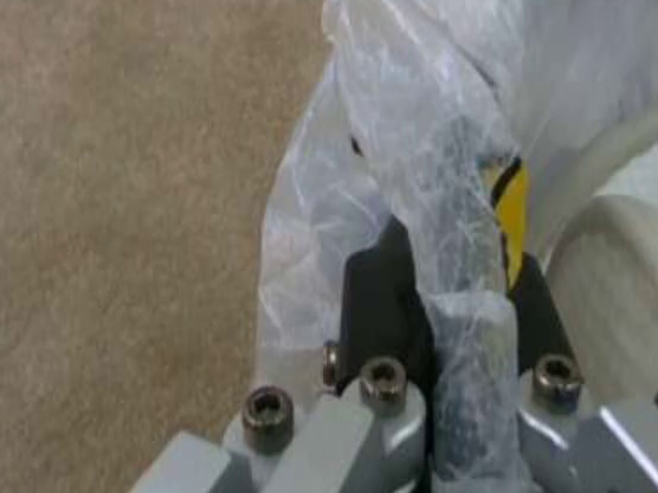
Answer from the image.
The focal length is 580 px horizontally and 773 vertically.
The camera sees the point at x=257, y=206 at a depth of 43.6cm.
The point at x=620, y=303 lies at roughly 14.1cm from the camera.
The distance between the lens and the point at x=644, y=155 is 14.9cm.
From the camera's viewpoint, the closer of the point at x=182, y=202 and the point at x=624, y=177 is the point at x=624, y=177.
